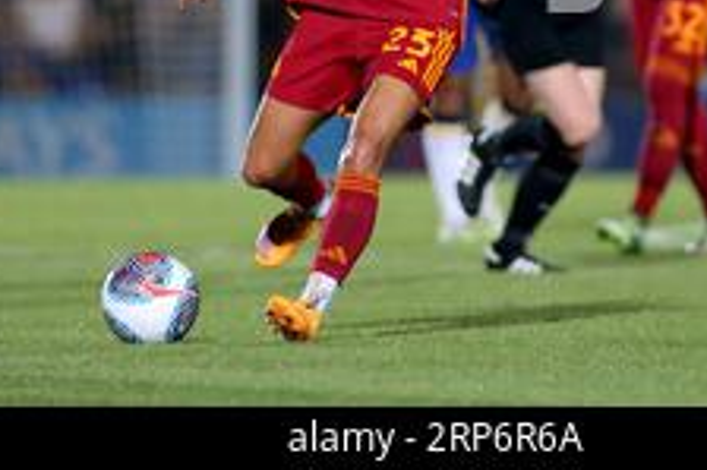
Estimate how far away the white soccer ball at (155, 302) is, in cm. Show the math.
Opposite edges: (99, 298), (200, 298)
Real span ≈ 32.5 cm
Span in pixels = 200 − 99 = 101 px
Focal length ≈ 3170 px
Depth = focal length × real span / span in pixels = 3170 × 32.5 / 101 = 1020.0 cm
